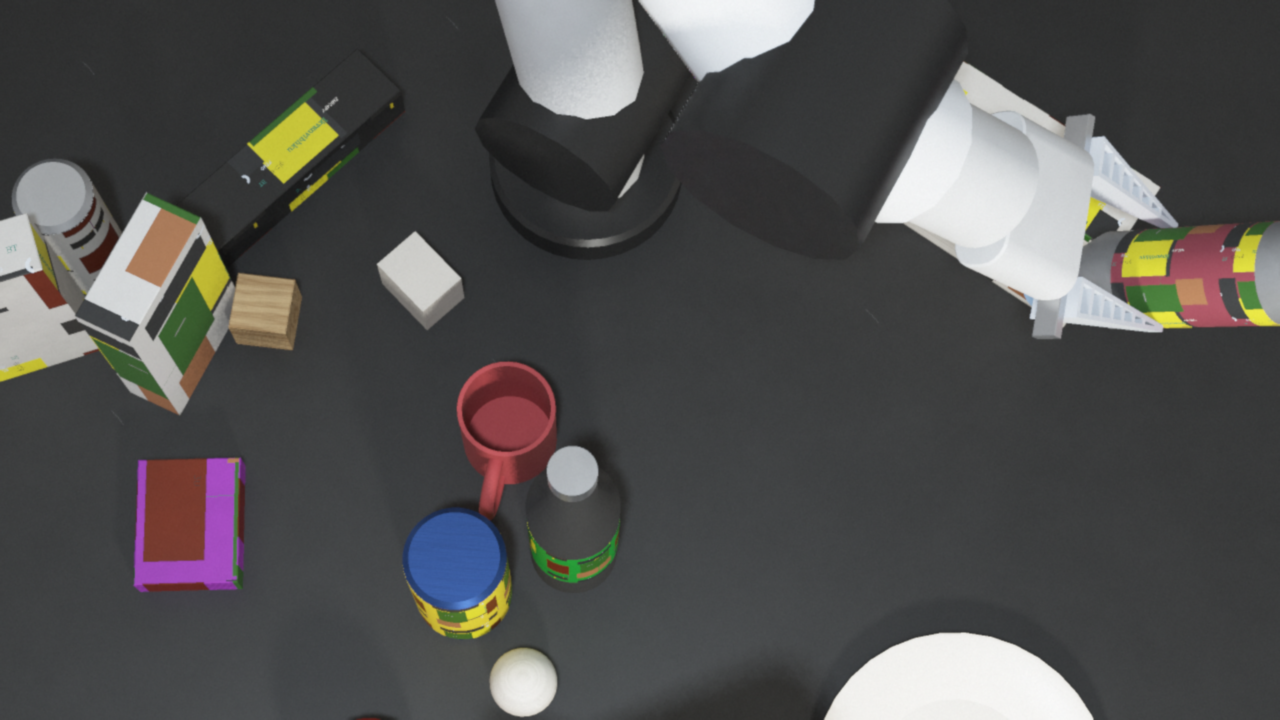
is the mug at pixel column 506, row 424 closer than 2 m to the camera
yes

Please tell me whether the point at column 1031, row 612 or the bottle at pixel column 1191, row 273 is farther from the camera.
The point at column 1031, row 612, it's more distant.

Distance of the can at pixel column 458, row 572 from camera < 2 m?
yes

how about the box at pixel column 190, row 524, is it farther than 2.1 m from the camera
no

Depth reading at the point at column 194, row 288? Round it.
Looks like 1.4 m.

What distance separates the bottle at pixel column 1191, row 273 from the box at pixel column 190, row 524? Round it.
0.7 m

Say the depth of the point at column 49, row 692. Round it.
I'd estimate 1.4 m.

